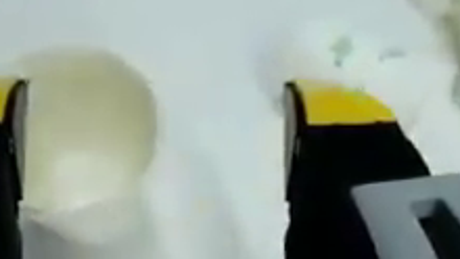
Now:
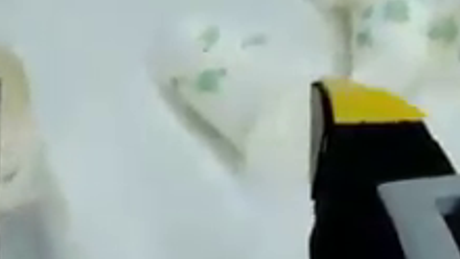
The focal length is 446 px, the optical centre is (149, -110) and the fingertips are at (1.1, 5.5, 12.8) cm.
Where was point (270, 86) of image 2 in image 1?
[411, 102]
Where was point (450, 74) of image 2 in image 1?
out of view
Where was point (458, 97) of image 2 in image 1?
out of view
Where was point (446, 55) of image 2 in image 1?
out of view
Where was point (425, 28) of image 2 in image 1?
out of view
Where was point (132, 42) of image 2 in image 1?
[237, 46]
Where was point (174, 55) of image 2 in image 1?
[296, 65]
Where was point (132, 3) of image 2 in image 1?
[235, 2]
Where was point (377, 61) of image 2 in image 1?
out of view
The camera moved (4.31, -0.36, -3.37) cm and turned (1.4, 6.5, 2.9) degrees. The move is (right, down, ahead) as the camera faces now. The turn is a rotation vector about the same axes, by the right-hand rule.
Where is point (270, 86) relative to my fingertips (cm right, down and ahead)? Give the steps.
Match in image 1: (411, 102)
Lens distortion: too large to triangulate
Depth by eye ≈ 19.9 cm
Right of the camera ≈ 6.0 cm
Down from the camera ≈ 9.7 cm
From the fingertips = (right, down, depth) - fingertips = (6.0, 9.7, 19.9) - (1.1, 5.5, 12.8) = (4.9, 4.2, 7.1) cm
Between the fingers? no
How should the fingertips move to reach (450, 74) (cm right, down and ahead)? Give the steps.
Match in image 1: out of view, so can't triangulate
Depth by eye ≈ 22.7 cm
Right of the camera ≈ 20.0 cm
Down from the camera ≈ 12.2 cm
From the fingertips = (right, down, depth) - fingertips = (20.0, 12.2, 22.7) - (1.1, 5.5, 12.8) = (18.9, 6.7, 9.9) cm
Between the fingers? no
